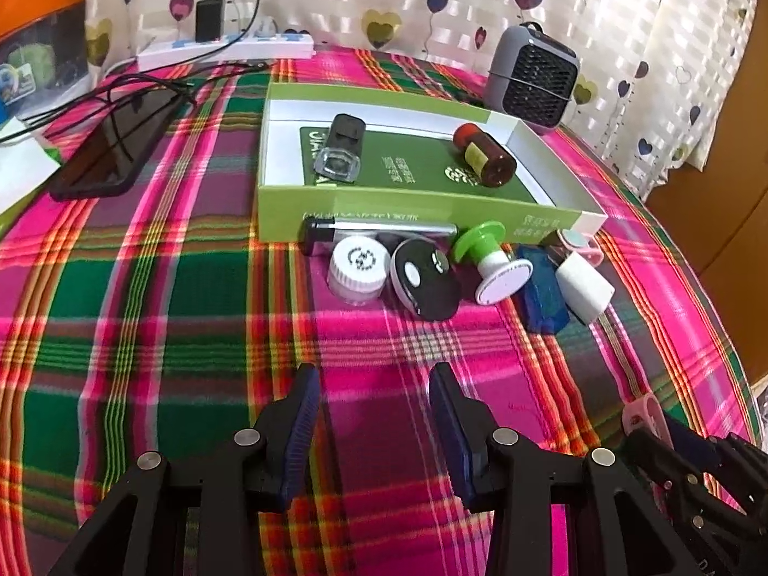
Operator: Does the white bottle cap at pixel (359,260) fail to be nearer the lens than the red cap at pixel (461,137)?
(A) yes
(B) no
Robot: B
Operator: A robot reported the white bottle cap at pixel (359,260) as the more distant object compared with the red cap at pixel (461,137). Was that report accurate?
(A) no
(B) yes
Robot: A
